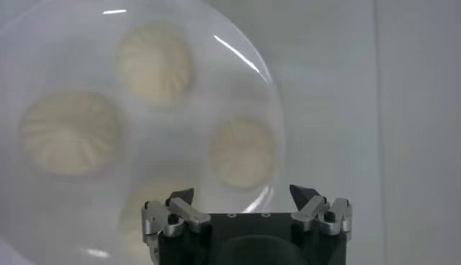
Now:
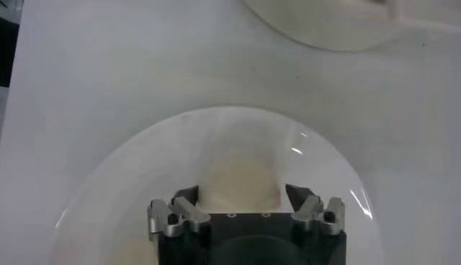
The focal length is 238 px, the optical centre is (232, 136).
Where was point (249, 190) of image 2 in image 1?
[167, 63]
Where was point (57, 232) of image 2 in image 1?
out of view
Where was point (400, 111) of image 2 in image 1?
[292, 17]
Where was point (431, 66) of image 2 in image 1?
out of view
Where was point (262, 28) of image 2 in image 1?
out of view
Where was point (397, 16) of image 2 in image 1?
out of view
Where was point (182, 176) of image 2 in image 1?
[104, 44]
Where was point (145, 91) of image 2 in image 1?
out of view
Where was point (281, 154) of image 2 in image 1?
[192, 32]
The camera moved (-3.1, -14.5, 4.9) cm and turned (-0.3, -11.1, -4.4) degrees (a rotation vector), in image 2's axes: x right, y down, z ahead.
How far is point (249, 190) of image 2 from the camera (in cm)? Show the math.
Match in image 1: (167, 63)
Lens distortion: small
With the camera's turn undone = (167, 63) rotated by (0.3, 11.1, 4.4) degrees = (220, 61)
Shift in y = 61 − 190 = -129 px
Pixels from centre = 61 − 136 = -75 px
Depth = (focal length × move down − pixels from centre × move ahead) / shift = (238 × (-14.5) − (-75) × 4.9) / (-129) = (-3451 − (-367.5)) / (-129) = -3083.5 / (-129) = 23.9 cm
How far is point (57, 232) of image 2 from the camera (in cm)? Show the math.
Match in image 1: out of view, so can't triangulate
Depth ≈ 18.9 cm
